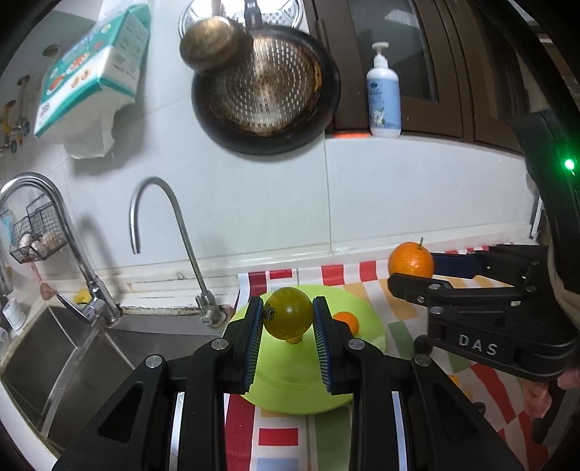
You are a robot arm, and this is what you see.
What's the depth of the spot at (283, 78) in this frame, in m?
0.238 m
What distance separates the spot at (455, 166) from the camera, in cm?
33.4 cm
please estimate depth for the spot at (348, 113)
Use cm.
35.7 cm
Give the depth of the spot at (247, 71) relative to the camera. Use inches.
9.1 in
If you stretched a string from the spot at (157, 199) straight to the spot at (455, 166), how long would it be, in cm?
58.5 cm
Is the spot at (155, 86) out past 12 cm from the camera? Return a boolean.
true
